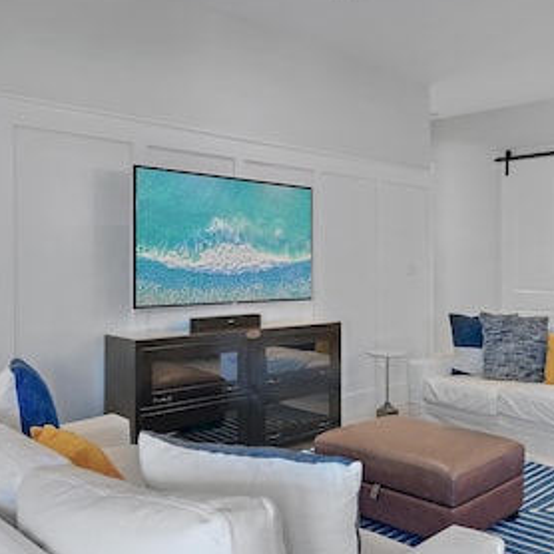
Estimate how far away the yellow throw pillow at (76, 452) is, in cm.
191.0
